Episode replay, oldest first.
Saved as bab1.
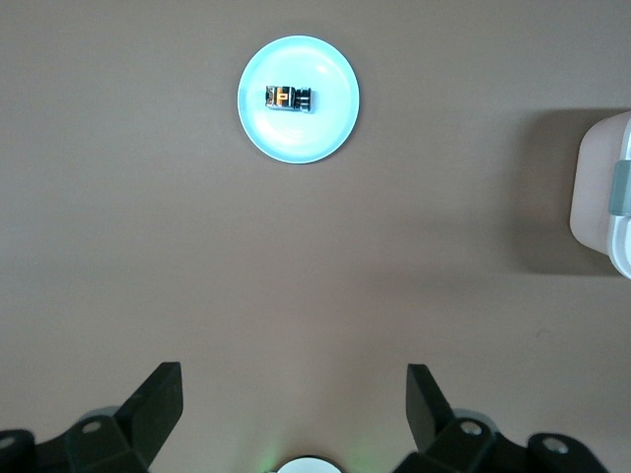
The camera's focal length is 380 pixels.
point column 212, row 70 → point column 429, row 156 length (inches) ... 14
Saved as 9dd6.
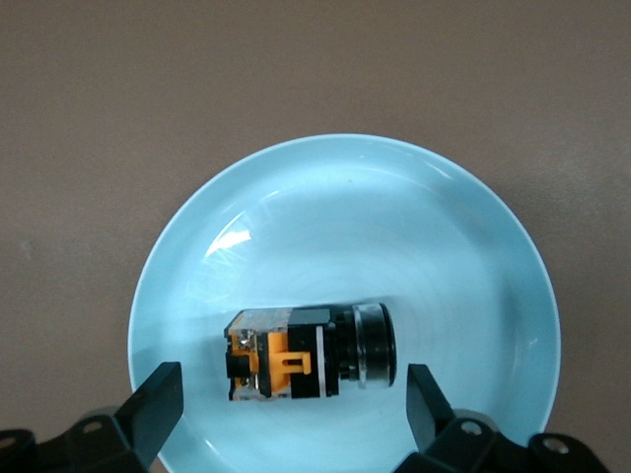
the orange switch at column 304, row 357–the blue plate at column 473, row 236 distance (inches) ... 4
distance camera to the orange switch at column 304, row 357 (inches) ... 6
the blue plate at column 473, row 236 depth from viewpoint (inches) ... 7
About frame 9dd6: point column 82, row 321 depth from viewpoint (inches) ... 7
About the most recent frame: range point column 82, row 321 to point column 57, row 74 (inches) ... 5
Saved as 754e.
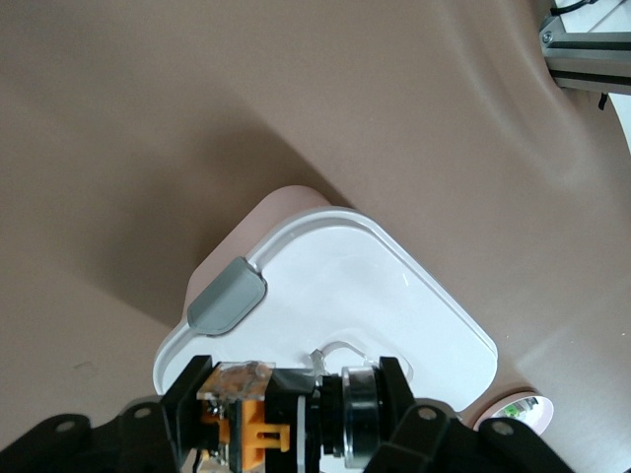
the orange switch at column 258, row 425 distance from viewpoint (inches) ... 5
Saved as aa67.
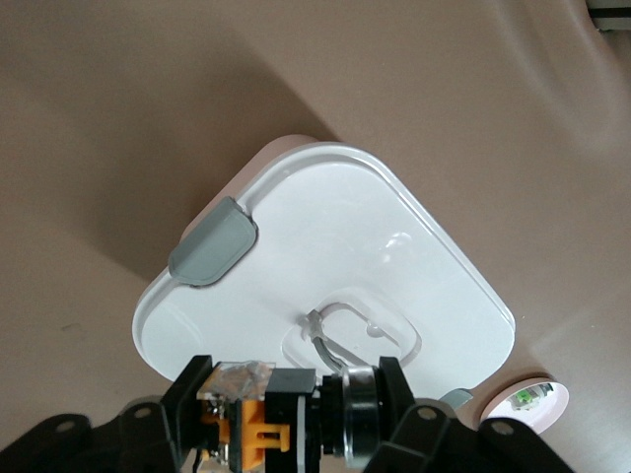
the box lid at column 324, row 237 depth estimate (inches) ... 11
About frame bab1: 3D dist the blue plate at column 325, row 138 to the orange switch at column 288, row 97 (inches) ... 3
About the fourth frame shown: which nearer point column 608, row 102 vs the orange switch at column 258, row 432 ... orange switch at column 258, row 432
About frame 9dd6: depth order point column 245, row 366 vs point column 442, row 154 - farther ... point column 442, row 154
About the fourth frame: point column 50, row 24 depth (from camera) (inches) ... 12
